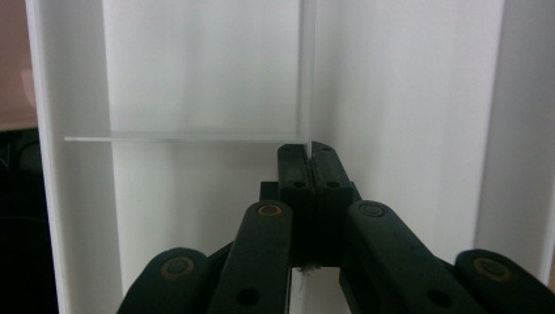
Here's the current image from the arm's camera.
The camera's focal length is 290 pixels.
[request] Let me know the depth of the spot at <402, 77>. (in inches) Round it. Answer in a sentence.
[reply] The spot at <402, 77> lies at roughly 6 inches from the camera.
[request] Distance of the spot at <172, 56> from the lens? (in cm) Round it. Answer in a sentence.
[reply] Seen from the camera, the spot at <172, 56> lies at a depth of 14 centimeters.
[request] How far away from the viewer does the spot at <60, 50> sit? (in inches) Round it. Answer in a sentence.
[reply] In camera coordinates, the spot at <60, 50> has a depth of 4 inches.
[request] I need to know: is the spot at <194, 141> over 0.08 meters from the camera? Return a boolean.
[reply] true
